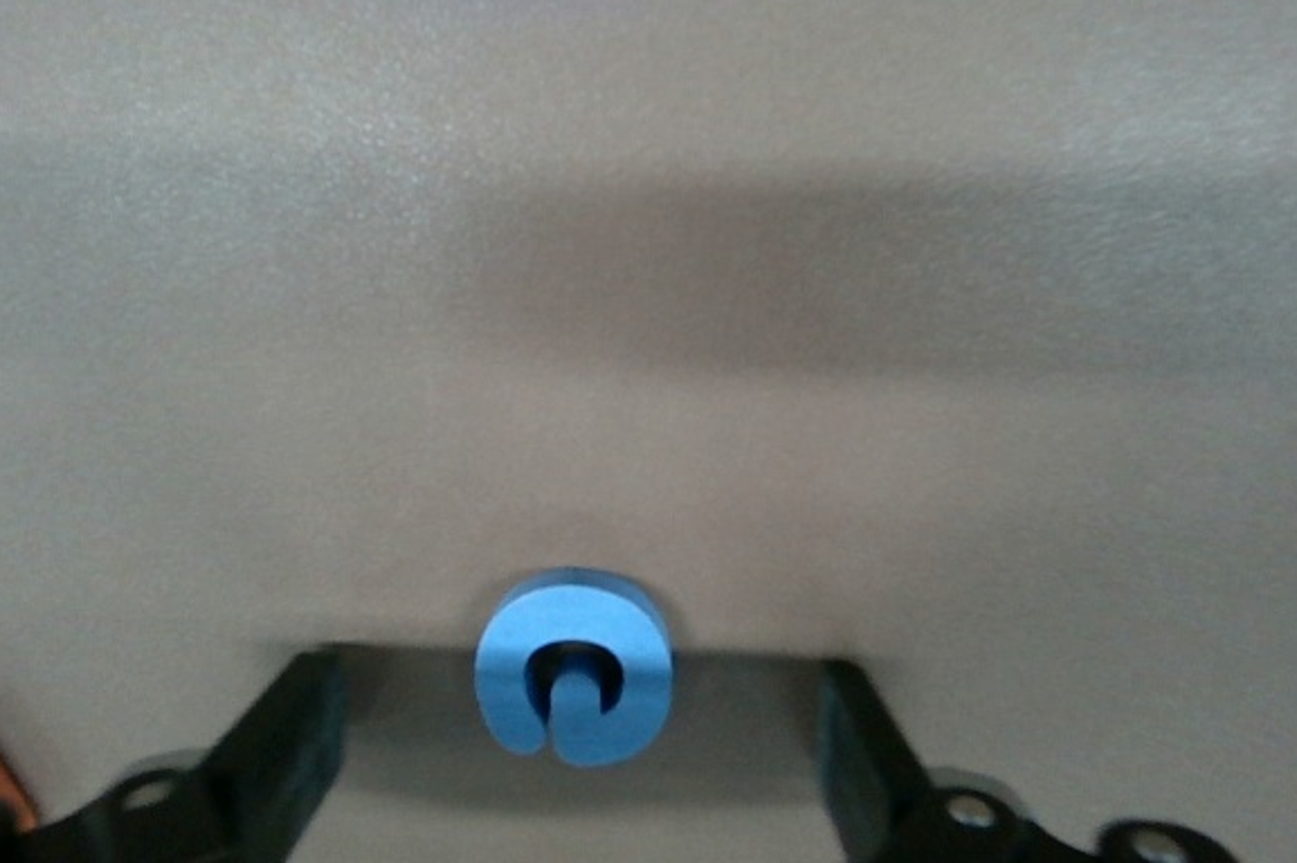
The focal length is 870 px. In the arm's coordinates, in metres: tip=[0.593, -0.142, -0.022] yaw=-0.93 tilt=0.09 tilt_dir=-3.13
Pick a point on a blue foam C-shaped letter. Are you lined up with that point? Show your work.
Blue foam C-shaped letter: at (572, 668)
Where the gripper would land: (579, 707)
Offset right in the picture ≈ 0.002 m
Offset up in the picture ≈ 0.020 m
Picture right, in the arm's axes = (cos(yaw), sin(yaw)) = (cos(-0.93), sin(-0.93)) = (0.598, -0.802)
Picture up, in the arm's axes = (-sin(yaw), cos(yaw)) = (0.802, 0.598)
Move = offset right × picture right + offset up × picture up = 0.002 × (0.598, -0.802) + 0.020 × (0.802, 0.598) = (0.017, 0.010) m
Goal = tip + move = (0.593, -0.142) + (0.017, 0.010) = (0.610, -0.132) m
Length of the move = √(0.017² + 0.010²) = 0.01972 m
Lined up (within 0.02 m)? 0.01972 < 0.02, so yes
